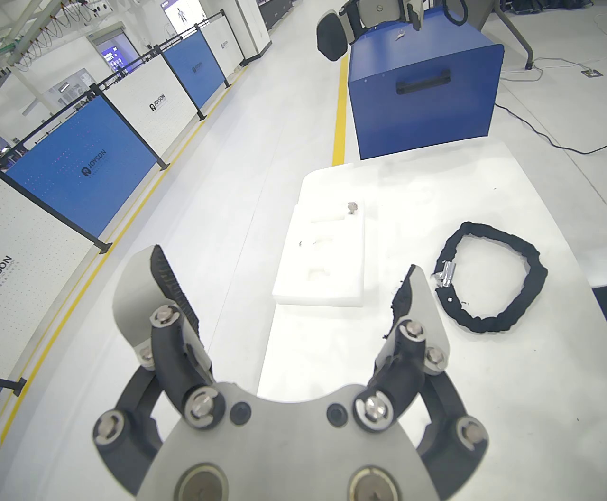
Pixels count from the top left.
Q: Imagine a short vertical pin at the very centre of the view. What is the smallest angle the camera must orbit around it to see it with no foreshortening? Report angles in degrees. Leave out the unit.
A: 48
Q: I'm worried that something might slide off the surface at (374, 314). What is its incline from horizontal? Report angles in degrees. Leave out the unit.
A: 0
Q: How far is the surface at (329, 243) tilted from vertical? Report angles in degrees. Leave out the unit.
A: 87
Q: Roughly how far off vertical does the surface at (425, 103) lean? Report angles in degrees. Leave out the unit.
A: 1
